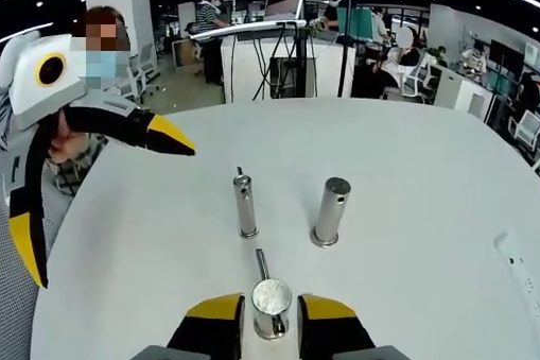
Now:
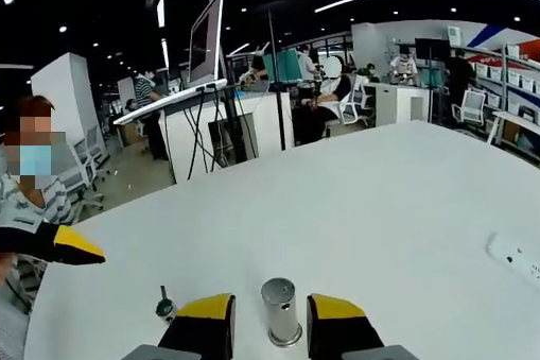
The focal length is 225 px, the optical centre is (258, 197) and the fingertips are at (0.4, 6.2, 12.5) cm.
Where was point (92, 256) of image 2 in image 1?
[182, 147]
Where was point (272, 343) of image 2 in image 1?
[311, 242]
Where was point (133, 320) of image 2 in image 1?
[181, 218]
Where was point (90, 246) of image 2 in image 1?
[182, 138]
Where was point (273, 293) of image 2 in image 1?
[335, 185]
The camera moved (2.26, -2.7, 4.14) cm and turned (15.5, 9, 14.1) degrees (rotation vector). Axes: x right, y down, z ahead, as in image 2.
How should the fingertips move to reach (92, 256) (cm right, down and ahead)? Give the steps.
Match in image 1: (182, 147)
Lens distortion: too large to triangulate
Depth by eye ~ 13.9 cm
Right of the camera ~ -13.2 cm
Down from the camera ~ 4.7 cm
From the fingertips = (right, down, depth) - fingertips = (-13.2, 4.7, 13.9) - (0.4, 6.2, 12.5) = (-13.6, -1.5, 1.4) cm
Between the fingers? no
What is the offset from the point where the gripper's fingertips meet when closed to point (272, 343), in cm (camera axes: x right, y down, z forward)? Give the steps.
Match in image 1: (311, 242)
Lens distortion: too large to triangulate
Depth by eye ~ 14.5 cm
Right of the camera ~ 1.0 cm
Down from the camera ~ 11.1 cm
From the fingertips = (right, down, depth) - fingertips = (1.0, 11.1, 14.5) - (0.4, 6.2, 12.5) = (0.6, 4.9, 2.0) cm
Between the fingers? no
